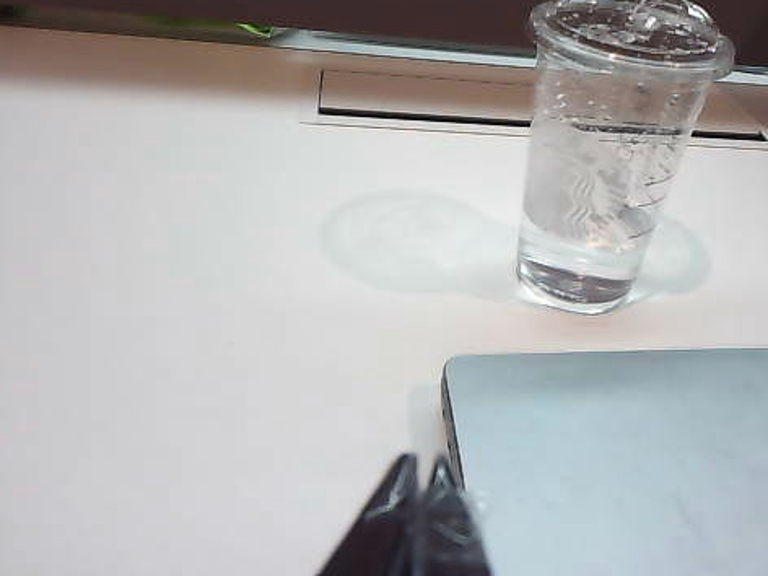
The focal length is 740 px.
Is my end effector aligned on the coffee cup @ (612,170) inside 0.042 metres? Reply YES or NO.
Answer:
NO
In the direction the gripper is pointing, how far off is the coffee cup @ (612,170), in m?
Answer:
About 0.236 metres.
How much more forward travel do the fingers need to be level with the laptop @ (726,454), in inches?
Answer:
Still 5.4 inches.
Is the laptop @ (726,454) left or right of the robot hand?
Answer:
Confirmed: right.
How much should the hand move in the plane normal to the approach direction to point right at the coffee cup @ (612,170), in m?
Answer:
Move 0.061 metres right and 0.078 metres down.
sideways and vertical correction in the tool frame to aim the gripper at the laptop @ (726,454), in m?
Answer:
Shift 0.097 metres right and 0.150 metres down.
